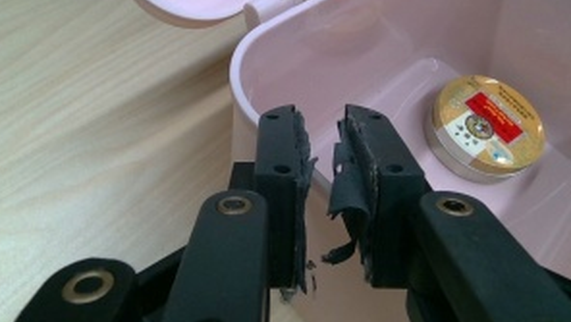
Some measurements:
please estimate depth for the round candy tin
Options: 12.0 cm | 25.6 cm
25.6 cm
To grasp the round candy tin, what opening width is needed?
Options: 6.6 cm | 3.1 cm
6.6 cm
